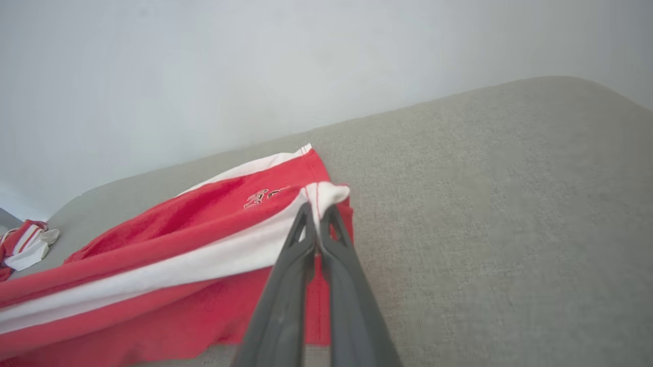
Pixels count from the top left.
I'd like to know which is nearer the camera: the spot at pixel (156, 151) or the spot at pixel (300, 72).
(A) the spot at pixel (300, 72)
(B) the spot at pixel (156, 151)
A
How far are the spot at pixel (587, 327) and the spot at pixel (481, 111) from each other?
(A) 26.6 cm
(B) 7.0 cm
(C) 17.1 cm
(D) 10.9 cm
A
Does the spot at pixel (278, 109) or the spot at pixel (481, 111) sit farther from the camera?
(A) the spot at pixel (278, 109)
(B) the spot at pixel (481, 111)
A
